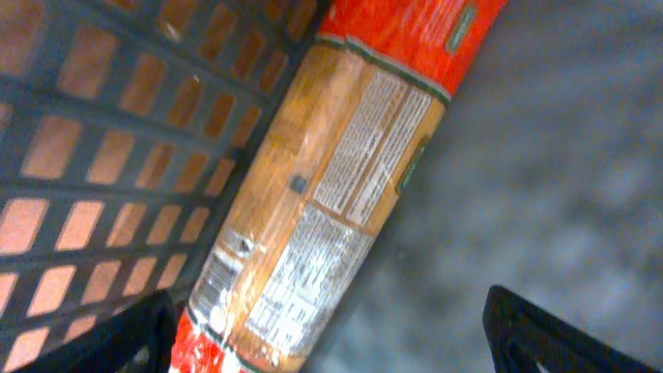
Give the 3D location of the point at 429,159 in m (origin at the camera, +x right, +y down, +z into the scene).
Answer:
(0.055, -0.016, 0.192)

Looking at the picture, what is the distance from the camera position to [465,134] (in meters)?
0.185

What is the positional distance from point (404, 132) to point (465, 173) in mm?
44

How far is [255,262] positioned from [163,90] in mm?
101

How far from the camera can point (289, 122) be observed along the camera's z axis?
18.6 centimetres

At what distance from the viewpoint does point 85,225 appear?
0.156 metres

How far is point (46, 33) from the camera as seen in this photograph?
110mm

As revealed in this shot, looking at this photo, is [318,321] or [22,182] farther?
[318,321]

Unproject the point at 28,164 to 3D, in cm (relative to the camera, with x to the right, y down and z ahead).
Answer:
(-11.5, -0.9, 12.5)

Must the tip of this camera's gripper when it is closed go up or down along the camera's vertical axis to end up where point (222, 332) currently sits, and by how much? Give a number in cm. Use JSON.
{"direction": "down", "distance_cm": 5.1}

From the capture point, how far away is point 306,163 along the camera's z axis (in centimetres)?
18.2

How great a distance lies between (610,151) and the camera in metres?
0.161

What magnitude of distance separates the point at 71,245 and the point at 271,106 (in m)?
0.127

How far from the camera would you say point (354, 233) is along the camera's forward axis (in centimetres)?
18.0

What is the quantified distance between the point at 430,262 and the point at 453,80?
0.323 feet

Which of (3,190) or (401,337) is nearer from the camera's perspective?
(3,190)

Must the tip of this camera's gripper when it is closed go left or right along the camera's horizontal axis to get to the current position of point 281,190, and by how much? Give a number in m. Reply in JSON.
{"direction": "left", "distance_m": 0.028}

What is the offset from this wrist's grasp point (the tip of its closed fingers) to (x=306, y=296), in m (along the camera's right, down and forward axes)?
(-0.014, 0.027, 0.090)

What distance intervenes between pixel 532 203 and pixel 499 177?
0.067 feet

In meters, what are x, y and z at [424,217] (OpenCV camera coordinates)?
(0.052, 0.017, 0.191)

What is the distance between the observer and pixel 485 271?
0.178 meters

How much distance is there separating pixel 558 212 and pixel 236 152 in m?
0.181

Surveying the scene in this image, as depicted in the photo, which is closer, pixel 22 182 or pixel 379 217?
pixel 22 182

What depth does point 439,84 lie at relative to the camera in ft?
0.548

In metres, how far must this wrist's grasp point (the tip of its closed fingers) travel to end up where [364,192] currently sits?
0.088
